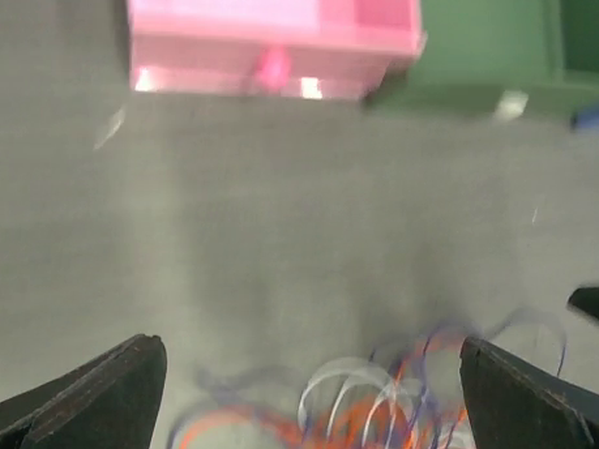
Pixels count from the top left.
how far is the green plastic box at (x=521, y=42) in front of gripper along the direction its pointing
about 31 centimetres
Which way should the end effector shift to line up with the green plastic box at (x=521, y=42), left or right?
right
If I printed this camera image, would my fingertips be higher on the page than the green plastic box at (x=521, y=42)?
no
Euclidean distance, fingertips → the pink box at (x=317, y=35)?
about 17 centimetres
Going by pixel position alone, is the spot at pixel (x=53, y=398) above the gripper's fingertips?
no
